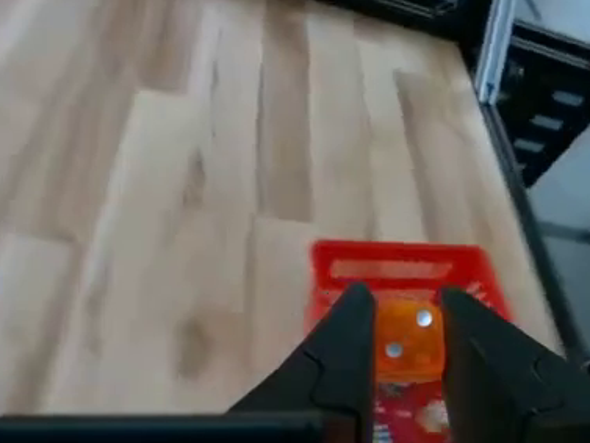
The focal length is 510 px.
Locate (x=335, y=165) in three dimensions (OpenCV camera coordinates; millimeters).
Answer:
(33, -44, 401)

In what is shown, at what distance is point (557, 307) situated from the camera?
36.4cm

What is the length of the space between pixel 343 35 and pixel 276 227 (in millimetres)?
273

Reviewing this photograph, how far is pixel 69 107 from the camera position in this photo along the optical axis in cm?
36.8

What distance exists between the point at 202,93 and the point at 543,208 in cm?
174.5

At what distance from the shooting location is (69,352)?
26.6cm

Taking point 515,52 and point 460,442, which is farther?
point 515,52

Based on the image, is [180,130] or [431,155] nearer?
[180,130]

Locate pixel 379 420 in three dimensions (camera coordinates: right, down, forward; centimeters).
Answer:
(4.5, 10.6, 26.6)

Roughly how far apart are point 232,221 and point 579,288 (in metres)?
1.63

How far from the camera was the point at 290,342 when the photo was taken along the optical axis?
29.7cm

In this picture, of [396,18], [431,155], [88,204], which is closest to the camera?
[88,204]

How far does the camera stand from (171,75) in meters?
0.41

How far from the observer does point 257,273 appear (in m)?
0.32

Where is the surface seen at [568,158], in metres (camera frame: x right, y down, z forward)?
(1.203, -0.277, 2.100)

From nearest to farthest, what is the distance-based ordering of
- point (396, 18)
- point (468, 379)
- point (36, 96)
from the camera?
point (468, 379), point (36, 96), point (396, 18)

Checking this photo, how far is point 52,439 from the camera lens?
1.47 inches

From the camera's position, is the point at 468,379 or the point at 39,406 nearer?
the point at 468,379

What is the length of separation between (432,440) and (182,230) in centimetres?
19.3

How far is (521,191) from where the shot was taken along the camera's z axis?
44.2cm

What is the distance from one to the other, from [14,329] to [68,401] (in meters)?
0.05

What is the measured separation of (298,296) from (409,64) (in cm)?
31.9

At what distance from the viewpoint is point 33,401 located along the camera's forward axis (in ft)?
0.82
